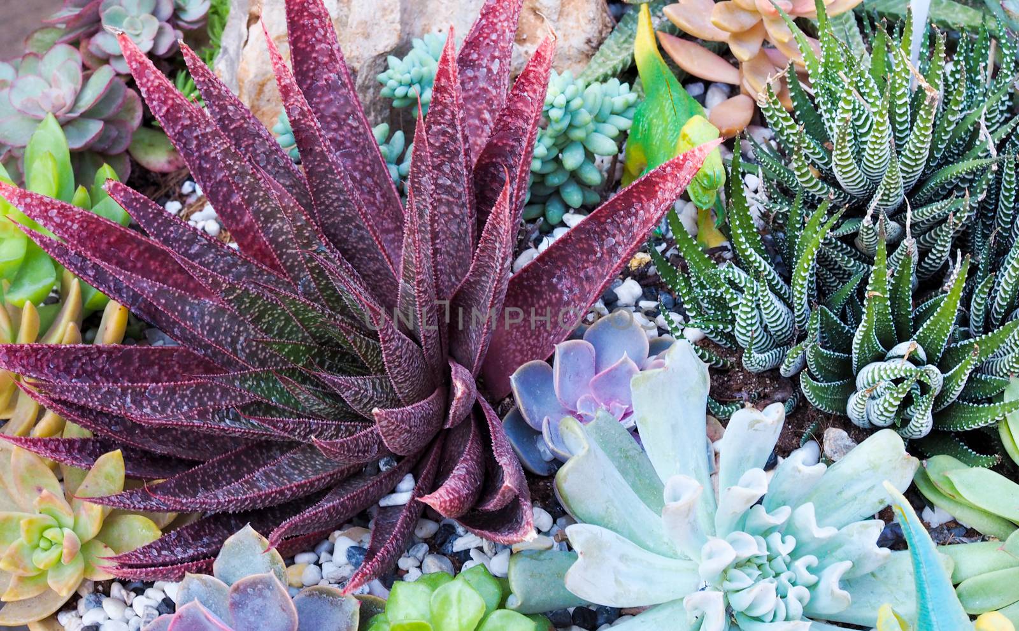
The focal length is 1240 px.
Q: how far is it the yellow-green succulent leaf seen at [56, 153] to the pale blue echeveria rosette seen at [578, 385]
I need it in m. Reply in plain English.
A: Straight line: 0.23 m.
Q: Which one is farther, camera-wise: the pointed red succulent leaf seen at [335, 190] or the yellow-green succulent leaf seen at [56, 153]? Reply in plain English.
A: The yellow-green succulent leaf is the more distant one.
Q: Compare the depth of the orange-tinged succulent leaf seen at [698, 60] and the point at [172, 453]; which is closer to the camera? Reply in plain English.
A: The point at [172, 453] is closest.
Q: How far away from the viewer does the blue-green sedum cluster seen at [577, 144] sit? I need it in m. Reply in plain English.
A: Close to 0.48 m.
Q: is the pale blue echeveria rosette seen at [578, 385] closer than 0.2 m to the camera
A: no
